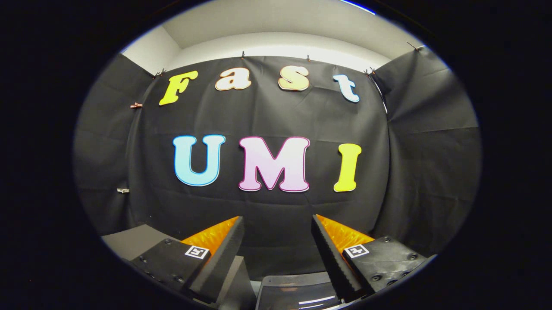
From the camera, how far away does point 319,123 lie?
0.573 meters

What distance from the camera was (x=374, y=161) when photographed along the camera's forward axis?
0.579m

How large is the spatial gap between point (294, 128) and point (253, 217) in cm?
45.7

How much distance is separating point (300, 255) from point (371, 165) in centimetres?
62.0

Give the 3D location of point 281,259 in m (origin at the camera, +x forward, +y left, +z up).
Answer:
(0.500, -0.009, -0.584)

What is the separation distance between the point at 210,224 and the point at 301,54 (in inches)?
46.32

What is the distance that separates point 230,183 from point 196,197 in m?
0.197

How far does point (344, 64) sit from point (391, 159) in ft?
2.464

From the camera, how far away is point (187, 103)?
0.547 m

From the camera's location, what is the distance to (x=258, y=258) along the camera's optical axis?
49.5 cm

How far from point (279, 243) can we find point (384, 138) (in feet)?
2.684

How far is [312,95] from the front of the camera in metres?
0.586

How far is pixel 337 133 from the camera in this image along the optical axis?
574mm

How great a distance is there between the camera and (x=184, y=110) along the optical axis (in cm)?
54.4

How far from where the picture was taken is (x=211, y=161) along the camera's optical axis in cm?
53.7

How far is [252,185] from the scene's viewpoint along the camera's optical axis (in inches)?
21.12

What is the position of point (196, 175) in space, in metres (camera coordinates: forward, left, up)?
(0.529, 0.366, -0.091)

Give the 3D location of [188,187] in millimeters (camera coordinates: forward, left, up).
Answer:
(523, 423, -162)
